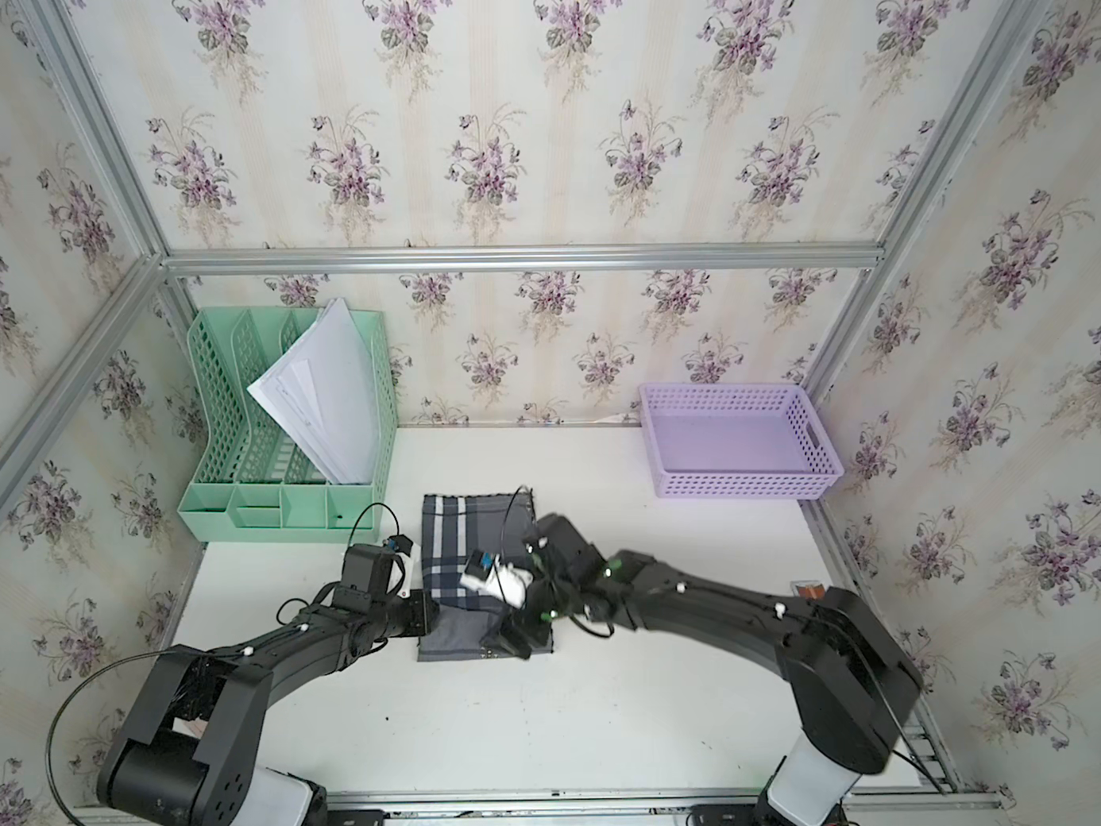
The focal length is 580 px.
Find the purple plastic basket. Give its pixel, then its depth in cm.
(705, 440), 123.3 cm
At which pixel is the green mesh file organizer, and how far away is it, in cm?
(262, 480), 112.3 cm
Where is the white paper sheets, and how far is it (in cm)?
(326, 385), 96.3 cm
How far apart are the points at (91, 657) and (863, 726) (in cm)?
94.0
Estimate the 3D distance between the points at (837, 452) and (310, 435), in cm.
96.3
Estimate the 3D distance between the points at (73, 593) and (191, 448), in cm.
37.8
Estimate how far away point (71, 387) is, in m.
0.735
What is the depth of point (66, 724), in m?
0.404
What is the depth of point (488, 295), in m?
1.054
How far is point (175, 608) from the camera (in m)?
1.013
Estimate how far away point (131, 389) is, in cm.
91.8
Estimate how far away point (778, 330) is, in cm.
110.8
